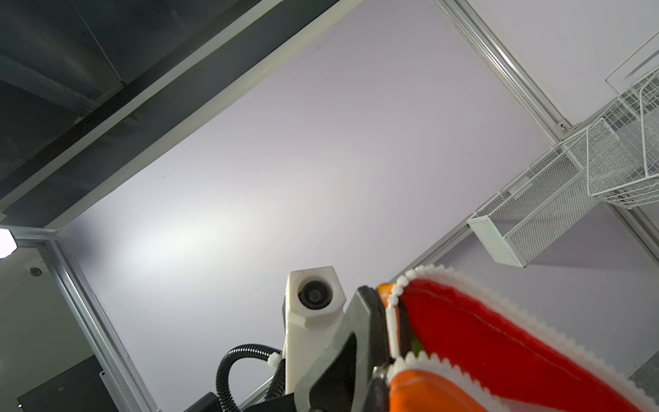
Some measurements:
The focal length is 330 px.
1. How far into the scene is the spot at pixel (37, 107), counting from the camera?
The camera is separated from the spot at pixel (37, 107) by 2.360 meters.
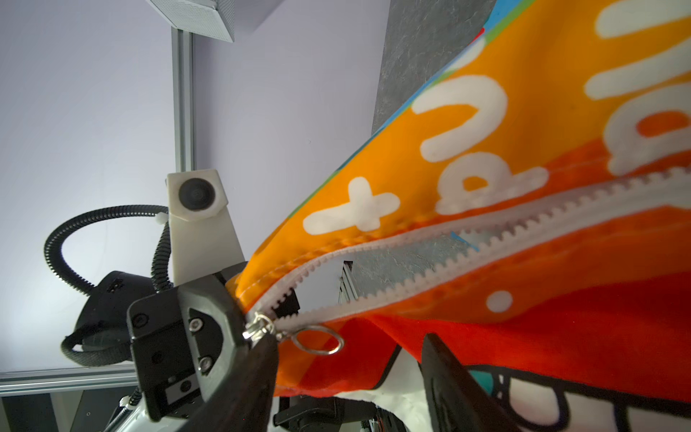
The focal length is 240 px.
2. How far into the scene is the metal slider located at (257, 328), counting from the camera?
The camera is separated from the metal slider located at (257, 328) by 0.103 meters.
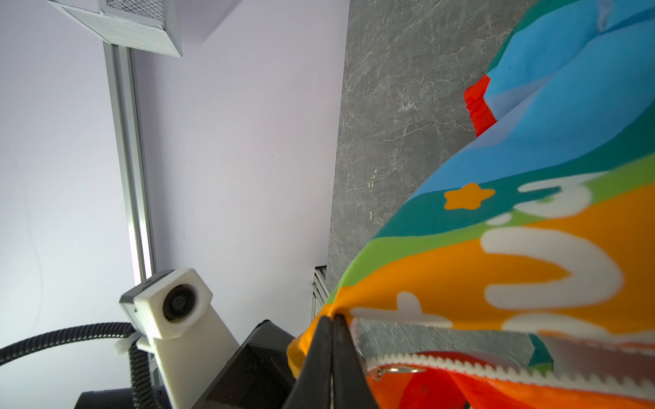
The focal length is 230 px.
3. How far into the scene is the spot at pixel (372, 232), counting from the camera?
The camera is separated from the spot at pixel (372, 232) by 0.371 meters.
